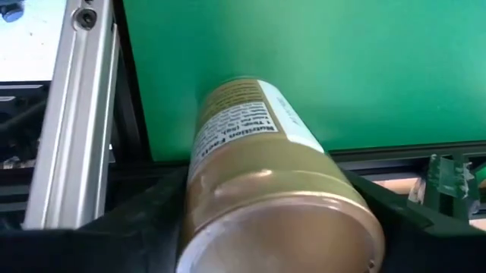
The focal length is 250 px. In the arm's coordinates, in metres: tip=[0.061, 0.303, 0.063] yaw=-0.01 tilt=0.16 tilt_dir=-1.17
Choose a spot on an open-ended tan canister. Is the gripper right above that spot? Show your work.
Open-ended tan canister: pixel (281, 219)
Where the gripper would land: (265, 179)
Offset right in the picture ≈ -0.003 m
Offset up in the picture ≈ 0.021 m, after correcting for the viewing angle (in raw pixels, the point is below the landing spot)
Picture right, in the arm's axes = (cos(yaw), sin(yaw)) = (cos(-0.01), sin(-0.01)) = (1.000, -0.010)
Picture up, in the arm's axes = (-sin(yaw), cos(yaw)) = (0.010, 1.000)
Move = offset right * picture right + offset up * picture up = -0.003 * (1.000, -0.010) + 0.021 * (0.010, 1.000) = (-0.003, 0.021) m
Goal = tip + move = (0.061, 0.303) + (-0.003, 0.021) = (0.058, 0.324) m
Distance to move = sqrt((-0.003)^2 + 0.021^2) = 0.021 m
Lined up (within 0.02 m)? 0.021 >= 0.02, so no
